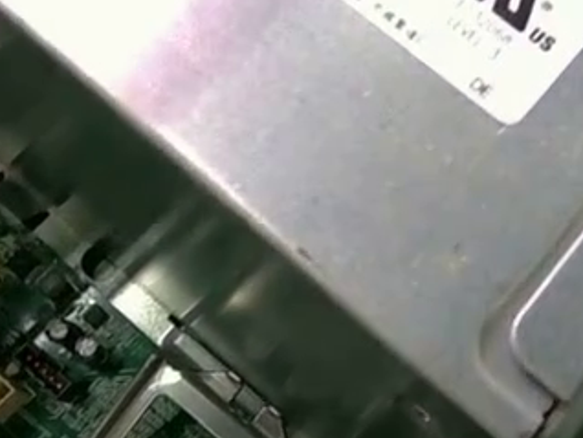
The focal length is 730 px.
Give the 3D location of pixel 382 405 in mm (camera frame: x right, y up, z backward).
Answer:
(9, -19, -72)

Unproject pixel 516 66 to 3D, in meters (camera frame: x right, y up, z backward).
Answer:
(0.018, 0.012, -0.059)

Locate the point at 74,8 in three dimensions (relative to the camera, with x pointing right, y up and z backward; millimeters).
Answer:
(-17, 17, -60)

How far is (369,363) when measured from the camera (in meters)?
0.061

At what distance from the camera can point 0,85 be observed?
95mm

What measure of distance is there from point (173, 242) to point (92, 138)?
2.1 centimetres

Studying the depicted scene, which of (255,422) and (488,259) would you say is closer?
(488,259)

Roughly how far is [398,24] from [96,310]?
151 millimetres

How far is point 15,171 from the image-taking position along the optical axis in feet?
0.690

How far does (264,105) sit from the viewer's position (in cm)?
5.7

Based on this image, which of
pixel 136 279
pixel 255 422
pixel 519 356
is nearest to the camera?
pixel 519 356

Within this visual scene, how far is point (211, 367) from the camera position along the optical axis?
19.0 cm

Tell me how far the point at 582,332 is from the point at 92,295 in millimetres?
164

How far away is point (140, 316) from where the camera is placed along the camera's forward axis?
0.198 m

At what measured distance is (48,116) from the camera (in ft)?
0.283

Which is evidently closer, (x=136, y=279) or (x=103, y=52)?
(x=103, y=52)

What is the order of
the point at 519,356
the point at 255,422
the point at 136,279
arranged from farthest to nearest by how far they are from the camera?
the point at 136,279
the point at 255,422
the point at 519,356

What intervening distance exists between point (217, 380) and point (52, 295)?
2.00 inches

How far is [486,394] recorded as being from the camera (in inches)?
1.97

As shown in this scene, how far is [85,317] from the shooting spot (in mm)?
192

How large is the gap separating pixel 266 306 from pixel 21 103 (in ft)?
0.138

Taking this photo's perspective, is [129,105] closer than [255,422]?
Yes

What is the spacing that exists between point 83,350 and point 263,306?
0.372 feet
